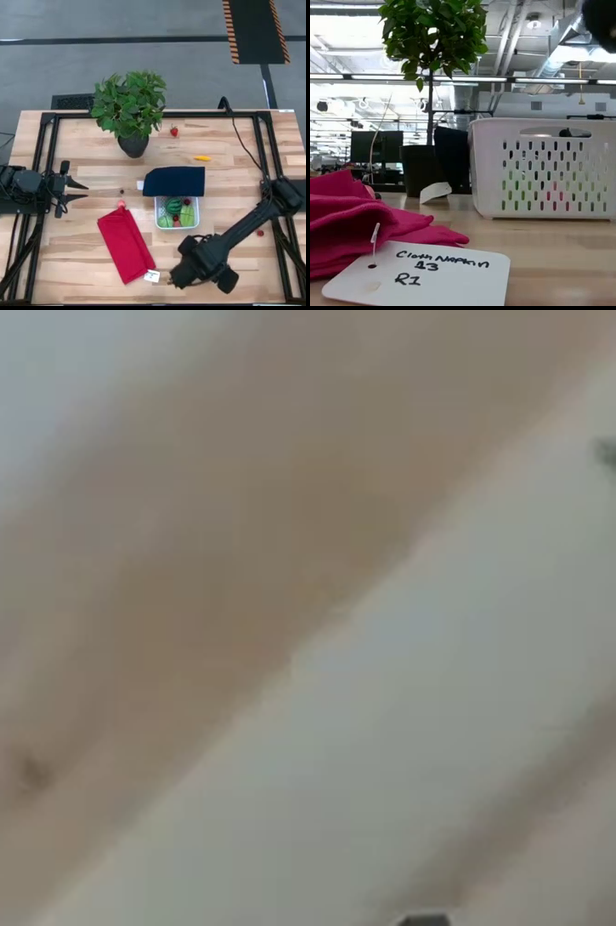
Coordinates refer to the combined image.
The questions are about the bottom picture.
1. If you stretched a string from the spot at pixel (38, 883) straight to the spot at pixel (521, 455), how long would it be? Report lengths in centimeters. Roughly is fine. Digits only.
9
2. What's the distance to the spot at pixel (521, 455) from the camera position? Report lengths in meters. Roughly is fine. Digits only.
0.17
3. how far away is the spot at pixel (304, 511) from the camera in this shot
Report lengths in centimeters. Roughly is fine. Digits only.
17
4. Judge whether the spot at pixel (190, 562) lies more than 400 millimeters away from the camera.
No.
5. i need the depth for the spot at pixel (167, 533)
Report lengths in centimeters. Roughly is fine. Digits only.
17
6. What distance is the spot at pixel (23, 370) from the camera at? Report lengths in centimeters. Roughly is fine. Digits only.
16
